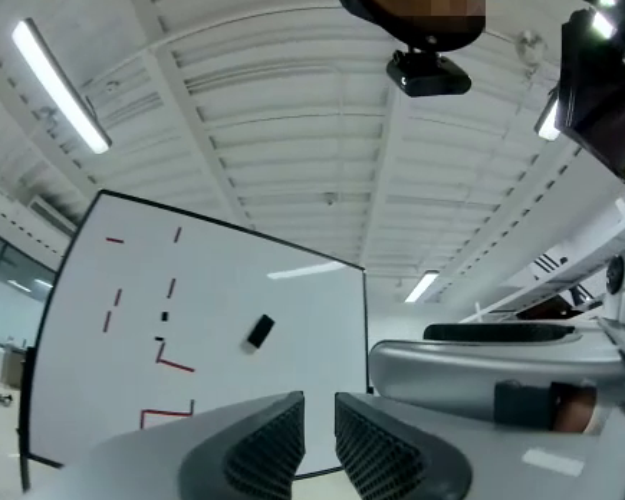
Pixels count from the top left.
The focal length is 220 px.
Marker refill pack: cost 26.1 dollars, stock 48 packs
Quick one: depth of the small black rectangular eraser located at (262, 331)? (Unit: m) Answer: 0.68 metres
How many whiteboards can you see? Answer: I can see one whiteboard.
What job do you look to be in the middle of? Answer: I seem to be reaching for the eraser to wipe the red marks off the whiteboard.
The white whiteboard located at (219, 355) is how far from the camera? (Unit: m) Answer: 0.59 metres
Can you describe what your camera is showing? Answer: A gripper's two textured fingers point towards a whiteboard with red marks and a black eraser on it, in a room with a white ribbed ceiling and bright strip lights.
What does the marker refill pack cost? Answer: 26.1 dollars
